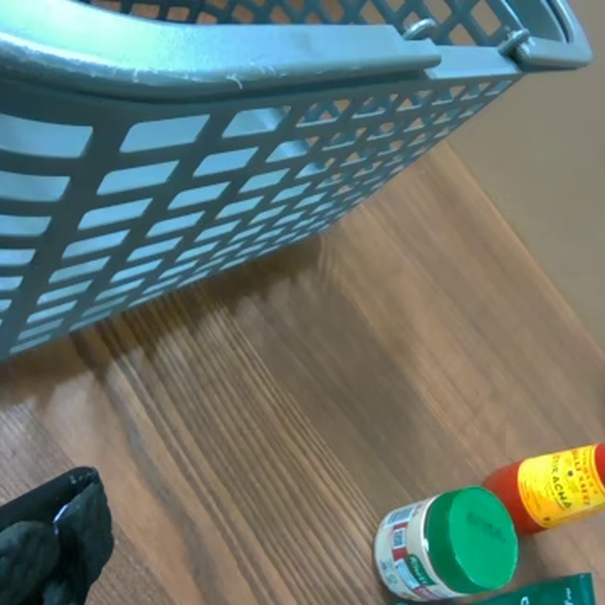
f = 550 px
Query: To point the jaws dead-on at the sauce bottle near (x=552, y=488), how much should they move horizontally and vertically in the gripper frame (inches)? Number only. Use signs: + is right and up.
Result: 5.7, -10.1
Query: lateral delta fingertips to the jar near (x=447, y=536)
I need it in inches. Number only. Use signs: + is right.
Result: 1.9
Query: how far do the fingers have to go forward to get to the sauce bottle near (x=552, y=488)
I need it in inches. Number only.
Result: 10.3
